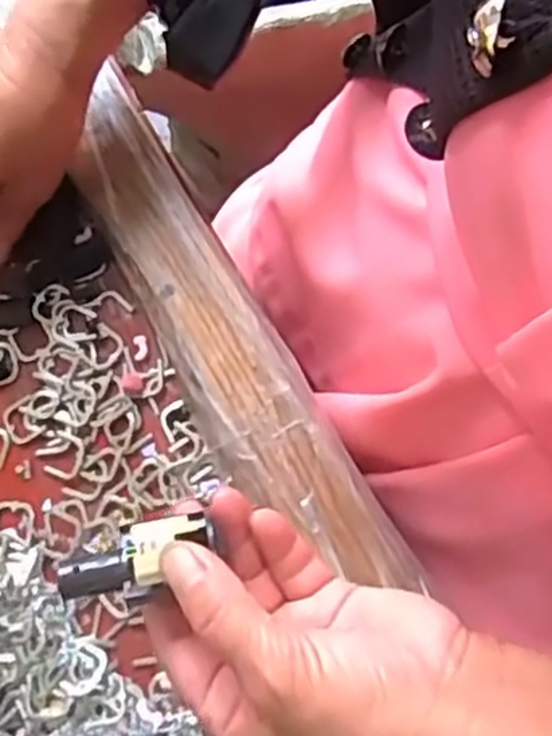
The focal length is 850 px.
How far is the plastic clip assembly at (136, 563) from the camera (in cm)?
27.5
